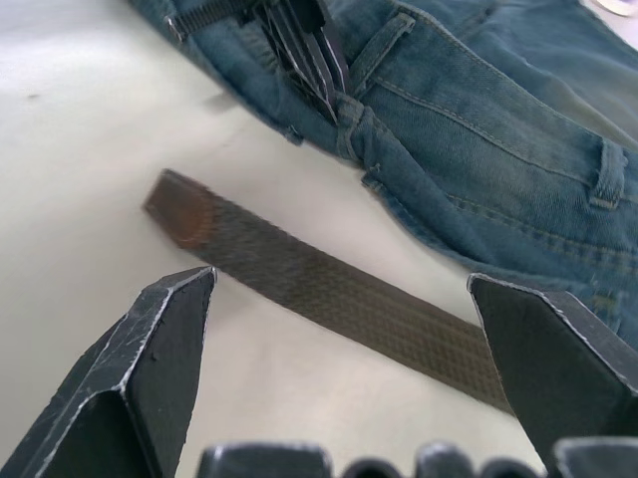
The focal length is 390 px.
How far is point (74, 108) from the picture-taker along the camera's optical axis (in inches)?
8.26

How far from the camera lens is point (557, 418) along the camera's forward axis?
0.071 metres

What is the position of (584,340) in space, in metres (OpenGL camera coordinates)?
(0.044, -0.017, -0.065)

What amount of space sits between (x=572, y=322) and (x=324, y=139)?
18.0 centimetres

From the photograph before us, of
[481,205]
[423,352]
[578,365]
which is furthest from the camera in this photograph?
[481,205]

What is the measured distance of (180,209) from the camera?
7.22 inches

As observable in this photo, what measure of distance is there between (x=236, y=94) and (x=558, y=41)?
30.3 cm

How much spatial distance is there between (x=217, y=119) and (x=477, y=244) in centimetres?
16.4

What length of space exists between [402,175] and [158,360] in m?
0.183

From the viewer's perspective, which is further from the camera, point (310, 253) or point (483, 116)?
point (483, 116)

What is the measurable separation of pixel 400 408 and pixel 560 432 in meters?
0.108

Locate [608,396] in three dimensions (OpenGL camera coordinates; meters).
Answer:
(0.045, -0.025, -0.060)

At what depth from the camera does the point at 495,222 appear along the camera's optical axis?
0.224m

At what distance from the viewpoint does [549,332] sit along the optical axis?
0.073 m

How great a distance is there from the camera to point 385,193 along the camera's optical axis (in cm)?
22.1

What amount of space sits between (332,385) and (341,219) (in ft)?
0.282

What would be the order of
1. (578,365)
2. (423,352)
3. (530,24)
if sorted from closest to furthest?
(578,365)
(423,352)
(530,24)

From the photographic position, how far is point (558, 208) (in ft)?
0.743

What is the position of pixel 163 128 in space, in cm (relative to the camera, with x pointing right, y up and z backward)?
(-8.6, 6.0, -21.7)

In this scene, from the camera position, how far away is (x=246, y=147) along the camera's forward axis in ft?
0.734

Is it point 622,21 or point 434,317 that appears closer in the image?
point 434,317

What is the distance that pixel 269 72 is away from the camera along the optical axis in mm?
237

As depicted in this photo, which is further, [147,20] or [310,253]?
[147,20]
